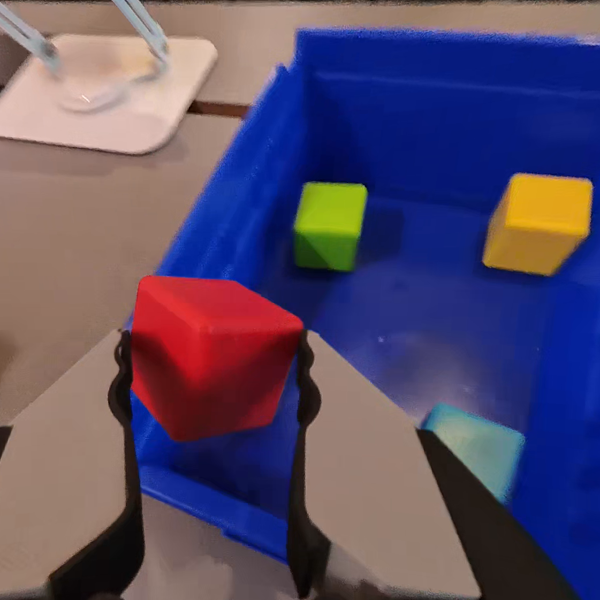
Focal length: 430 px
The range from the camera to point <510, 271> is 0.325 meters.
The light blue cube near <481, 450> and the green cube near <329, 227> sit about 0.157 meters from each other.
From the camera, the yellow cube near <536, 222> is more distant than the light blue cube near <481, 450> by 0.077 meters.
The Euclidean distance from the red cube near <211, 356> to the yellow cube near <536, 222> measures 0.241 meters.
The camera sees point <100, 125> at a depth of 0.434 meters.
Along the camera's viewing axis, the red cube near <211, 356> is 0.116 meters out.
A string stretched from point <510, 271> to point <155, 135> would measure 0.322 meters.
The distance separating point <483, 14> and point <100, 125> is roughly 0.369 meters.
